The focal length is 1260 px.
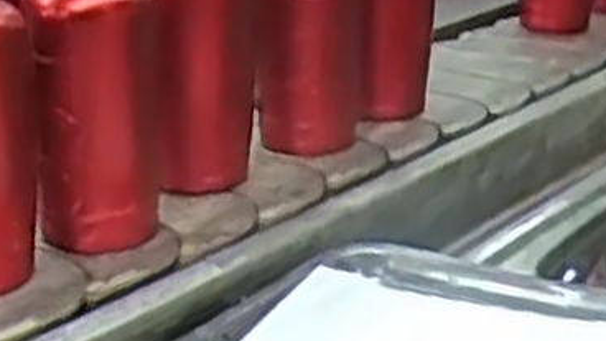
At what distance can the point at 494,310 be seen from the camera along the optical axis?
73.4cm

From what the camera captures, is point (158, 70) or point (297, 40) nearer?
point (158, 70)

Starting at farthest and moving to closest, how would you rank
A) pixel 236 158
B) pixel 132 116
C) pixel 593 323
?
pixel 236 158, pixel 132 116, pixel 593 323

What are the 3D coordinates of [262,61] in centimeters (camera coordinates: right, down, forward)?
(-3.2, -8.6, 99.1)

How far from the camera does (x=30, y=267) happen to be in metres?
0.757

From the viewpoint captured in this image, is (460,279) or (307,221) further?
(307,221)

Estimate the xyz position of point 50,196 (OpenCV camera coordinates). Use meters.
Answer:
(-0.162, 0.017, 0.804)

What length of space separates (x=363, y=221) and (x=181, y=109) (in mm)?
146

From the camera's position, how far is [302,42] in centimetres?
98.4

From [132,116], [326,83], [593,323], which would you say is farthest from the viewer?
[326,83]

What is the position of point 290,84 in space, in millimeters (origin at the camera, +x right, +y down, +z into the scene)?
(-10, -68, 1006)

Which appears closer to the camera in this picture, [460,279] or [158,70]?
[460,279]

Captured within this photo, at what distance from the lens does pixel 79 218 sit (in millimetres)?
821

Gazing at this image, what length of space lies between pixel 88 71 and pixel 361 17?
29.5 centimetres

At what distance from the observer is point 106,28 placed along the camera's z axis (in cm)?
76.6

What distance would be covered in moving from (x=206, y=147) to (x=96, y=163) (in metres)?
0.107

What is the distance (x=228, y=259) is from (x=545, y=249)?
9.76 inches

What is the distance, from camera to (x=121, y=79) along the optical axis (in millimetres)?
775

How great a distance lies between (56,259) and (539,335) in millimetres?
295

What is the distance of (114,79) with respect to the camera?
0.773 metres

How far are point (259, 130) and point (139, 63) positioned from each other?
0.226 metres

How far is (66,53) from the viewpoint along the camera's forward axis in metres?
0.774

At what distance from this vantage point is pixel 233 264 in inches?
29.27
